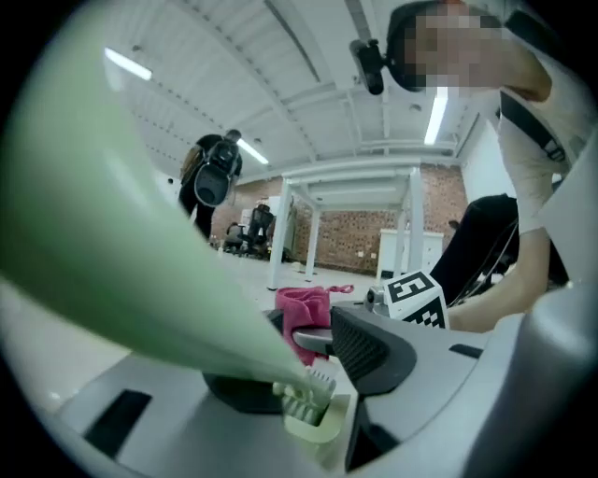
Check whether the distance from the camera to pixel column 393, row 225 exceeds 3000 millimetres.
No
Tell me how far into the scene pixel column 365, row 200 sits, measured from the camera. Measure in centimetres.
It's roughly 93.4 centimetres from the lens.
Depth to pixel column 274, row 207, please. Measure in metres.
3.226 metres, roughly.
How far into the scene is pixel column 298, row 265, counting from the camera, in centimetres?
Maybe 220.5 centimetres.
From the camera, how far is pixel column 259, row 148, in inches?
135.1 inches.
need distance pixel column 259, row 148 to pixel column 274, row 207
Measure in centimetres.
Somewhere around 186.0 centimetres.
